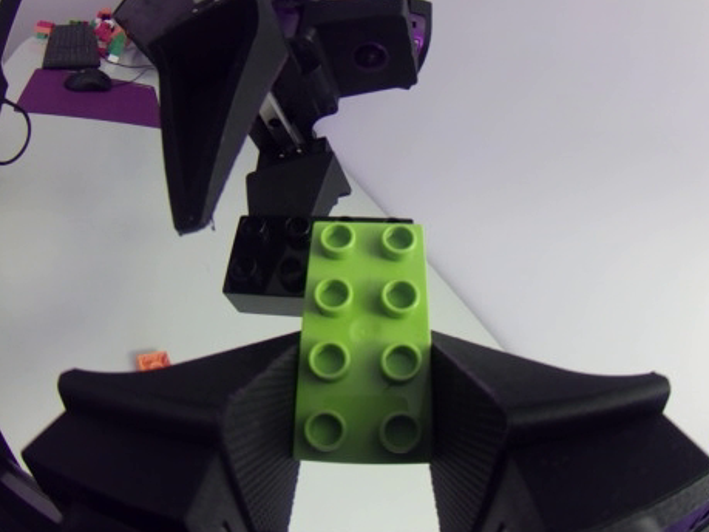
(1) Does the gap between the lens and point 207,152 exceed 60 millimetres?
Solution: Yes
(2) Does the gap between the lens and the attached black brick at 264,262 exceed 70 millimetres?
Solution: Yes
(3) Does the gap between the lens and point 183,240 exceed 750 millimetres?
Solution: No
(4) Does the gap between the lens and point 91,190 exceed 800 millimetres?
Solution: No
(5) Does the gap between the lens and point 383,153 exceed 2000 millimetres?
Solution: No
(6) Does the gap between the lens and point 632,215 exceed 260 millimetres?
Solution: Yes
